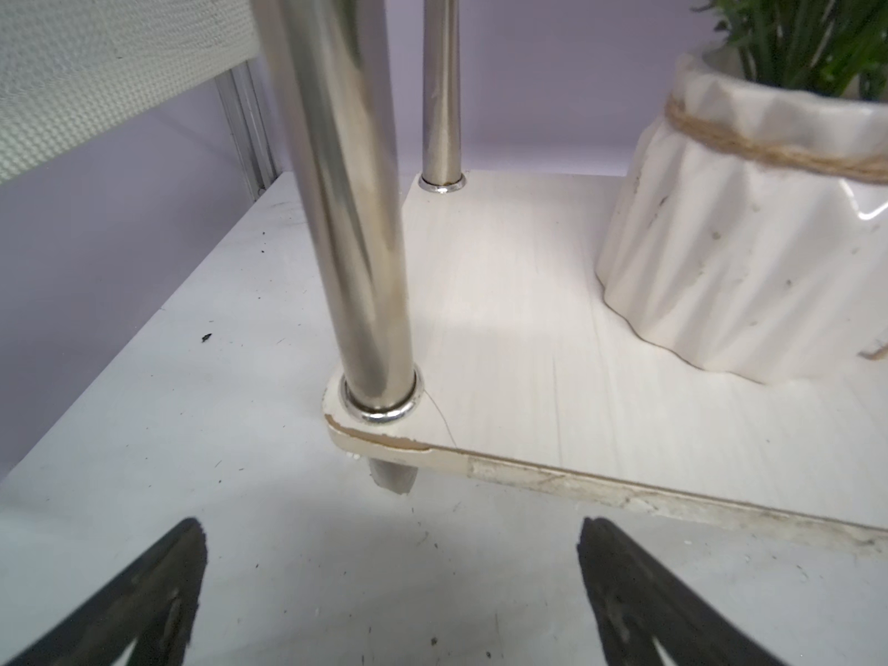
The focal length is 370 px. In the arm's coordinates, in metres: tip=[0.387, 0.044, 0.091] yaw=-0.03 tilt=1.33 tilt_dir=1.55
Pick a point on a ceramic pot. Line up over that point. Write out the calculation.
Ceramic pot: at (769, 271)
Where the gripper would land: (413, 623)
Offset right in the image ≈ 0.110 m
Offset up in the image ≈ 0.052 m
Image right, in the arm's axes = (cos(yaw), sin(yaw)) = (cos(-0.03), sin(-0.03)) = (1.000, -0.030)
Image up, in the arm's axes = (-sin(yaw), cos(yaw)) = (0.030, 1.000)
Move = offset right × image right + offset up × image up = 0.110 × (1.000, -0.030) + 0.052 × (0.030, 1.000) = (0.112, 0.049) m
Goal = tip + move = (0.387, 0.044) + (0.112, 0.049) = (0.499, 0.093) m
Length of the move = √(0.112² + 0.049²) = 0.122 m
Lined up before the move (within 0.02 m)? 0.122 ≥ 0.02, so no
